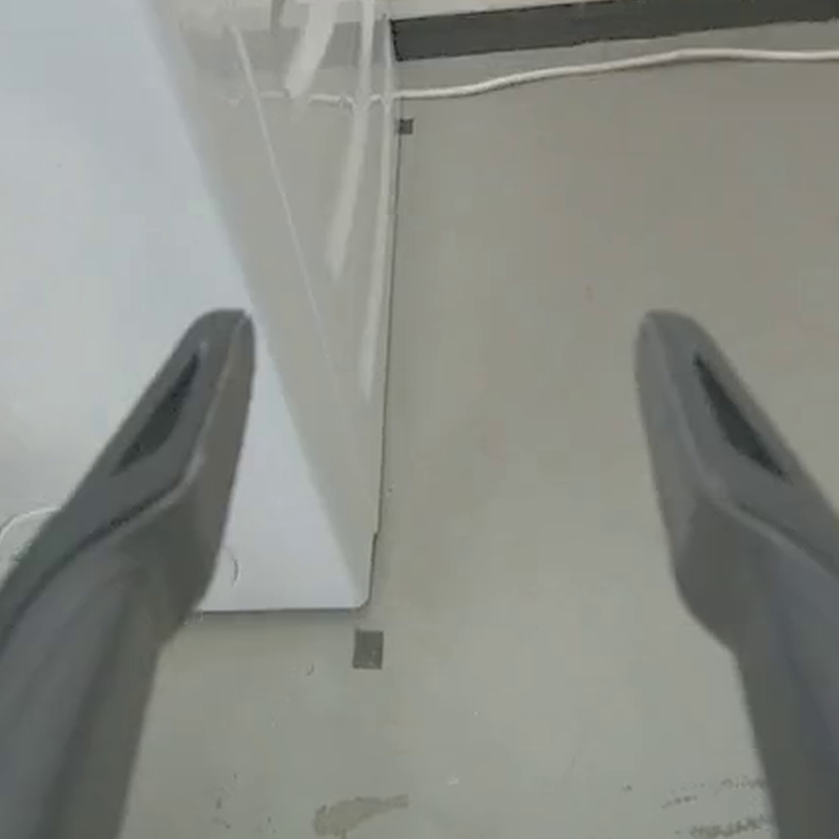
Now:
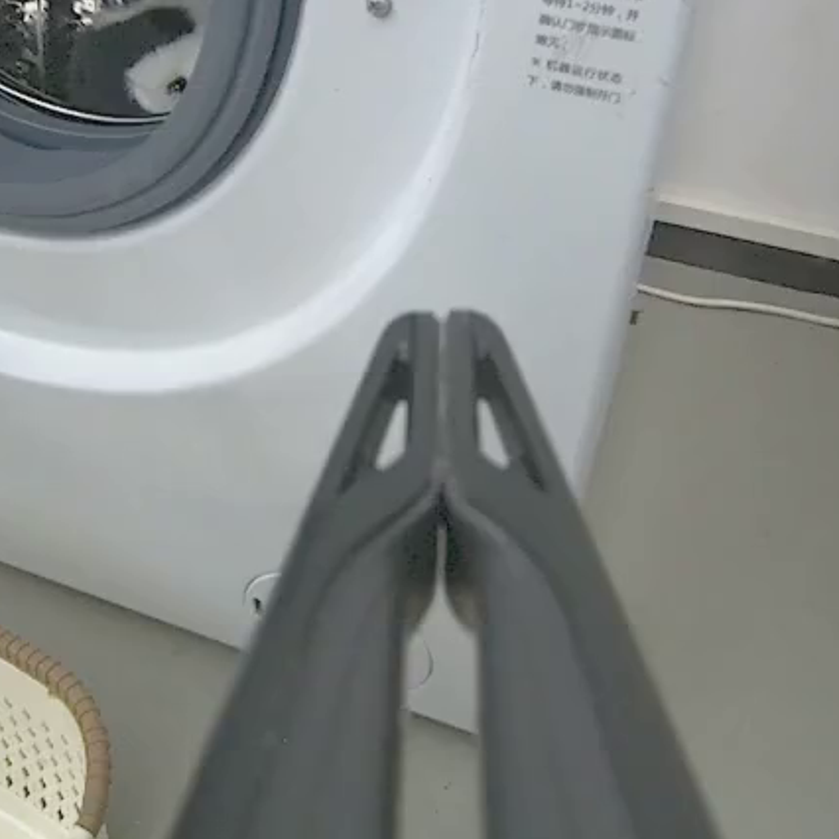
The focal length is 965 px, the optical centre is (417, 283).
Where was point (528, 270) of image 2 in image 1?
[31, 20]
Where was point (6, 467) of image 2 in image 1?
out of view
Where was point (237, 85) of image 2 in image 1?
out of view
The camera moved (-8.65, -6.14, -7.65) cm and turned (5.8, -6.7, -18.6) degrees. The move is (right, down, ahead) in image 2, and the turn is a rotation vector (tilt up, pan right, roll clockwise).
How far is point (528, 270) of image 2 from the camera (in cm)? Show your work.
In image 1: (31, 20)
Lens distortion: small
With the camera's turn undone = (31, 20) rotated by (-5.8, 6.7, 18.6) degrees = (244, 43)
Disparity in x = 244 - 528 = -284 px
Pixels from centre = 244 - 417 = -173 px
Depth = (focal length · move right - pixels from centre · move ahead) / disparity = (965 · (-8.65) - (-173) · (-7.65)) / (-284) = (-8347.25 - 1323.45) / (-284) = -9670.7 / (-284) = 34.1 cm
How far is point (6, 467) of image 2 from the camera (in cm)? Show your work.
In image 1: out of view, so can't triangulate
Depth by eye ≈ 55.5 cm
